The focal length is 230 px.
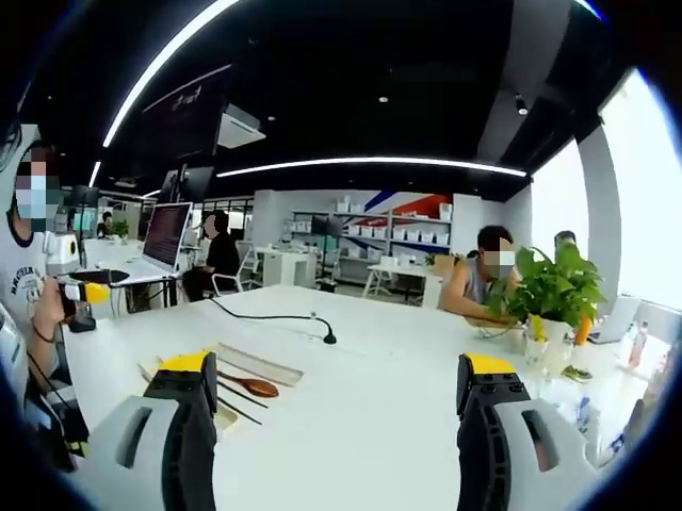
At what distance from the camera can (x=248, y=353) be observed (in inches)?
17.27

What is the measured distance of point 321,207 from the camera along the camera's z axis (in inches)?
223.39

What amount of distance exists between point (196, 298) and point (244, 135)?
2405mm

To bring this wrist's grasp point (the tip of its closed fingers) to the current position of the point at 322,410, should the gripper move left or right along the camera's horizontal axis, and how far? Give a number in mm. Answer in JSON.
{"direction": "left", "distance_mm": 37}

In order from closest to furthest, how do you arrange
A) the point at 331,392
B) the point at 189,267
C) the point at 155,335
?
the point at 331,392, the point at 155,335, the point at 189,267

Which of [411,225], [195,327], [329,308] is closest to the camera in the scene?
[195,327]

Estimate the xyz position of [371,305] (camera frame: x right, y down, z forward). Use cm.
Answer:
(15.8, 23.6, 103.6)

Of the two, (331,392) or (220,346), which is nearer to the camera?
(331,392)

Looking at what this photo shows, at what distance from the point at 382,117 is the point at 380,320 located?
2889mm

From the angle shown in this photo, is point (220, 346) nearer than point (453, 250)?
Yes

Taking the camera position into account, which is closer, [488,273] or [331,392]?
[331,392]

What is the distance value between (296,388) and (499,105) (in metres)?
3.04

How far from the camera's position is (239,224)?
567.2cm

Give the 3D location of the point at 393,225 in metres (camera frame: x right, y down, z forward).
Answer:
(1.279, -0.689, 5.021)

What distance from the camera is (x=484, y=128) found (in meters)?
2.22

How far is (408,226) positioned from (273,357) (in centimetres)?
486.1

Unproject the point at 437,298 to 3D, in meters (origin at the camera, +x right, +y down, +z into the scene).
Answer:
(1.266, 0.554, 2.628)

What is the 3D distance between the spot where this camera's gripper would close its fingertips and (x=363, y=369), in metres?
0.38

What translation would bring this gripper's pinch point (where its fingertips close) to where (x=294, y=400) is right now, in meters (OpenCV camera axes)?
(-0.085, 0.193, 0.191)

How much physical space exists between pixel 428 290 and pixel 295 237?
13.011 ft

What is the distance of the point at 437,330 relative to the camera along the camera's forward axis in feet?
2.37

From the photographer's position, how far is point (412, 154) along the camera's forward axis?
358.0 cm

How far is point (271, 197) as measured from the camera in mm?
5671

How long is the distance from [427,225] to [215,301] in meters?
4.81

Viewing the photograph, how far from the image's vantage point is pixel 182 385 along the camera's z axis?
0.07 meters

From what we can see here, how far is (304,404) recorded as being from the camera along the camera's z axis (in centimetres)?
31.3

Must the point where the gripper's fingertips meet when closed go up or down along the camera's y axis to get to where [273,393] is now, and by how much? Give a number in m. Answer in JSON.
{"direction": "down", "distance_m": 0.182}
